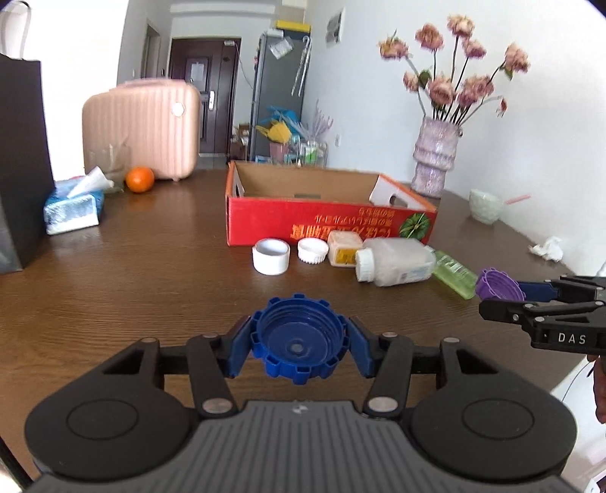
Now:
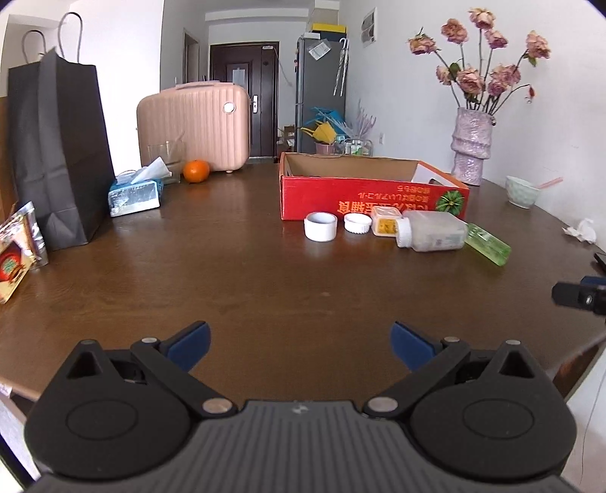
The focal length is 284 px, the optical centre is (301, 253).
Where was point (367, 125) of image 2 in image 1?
[324, 126]
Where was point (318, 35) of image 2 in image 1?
[282, 33]
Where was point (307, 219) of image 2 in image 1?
[256, 248]
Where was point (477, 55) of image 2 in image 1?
[450, 63]
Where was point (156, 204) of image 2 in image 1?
[94, 221]
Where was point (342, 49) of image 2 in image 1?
[305, 49]
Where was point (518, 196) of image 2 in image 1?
[482, 212]
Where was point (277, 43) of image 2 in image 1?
[239, 38]
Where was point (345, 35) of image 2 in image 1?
[308, 34]
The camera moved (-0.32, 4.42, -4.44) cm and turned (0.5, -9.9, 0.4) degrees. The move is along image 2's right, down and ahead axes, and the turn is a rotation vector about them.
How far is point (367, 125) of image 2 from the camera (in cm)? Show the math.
In image 1: (324, 126)
Lens distortion: too large to triangulate
Depth ≈ 227.7 cm
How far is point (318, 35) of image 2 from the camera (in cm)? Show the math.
In image 1: (282, 33)
Lens distortion: too large to triangulate
Depth ≈ 250.5 cm
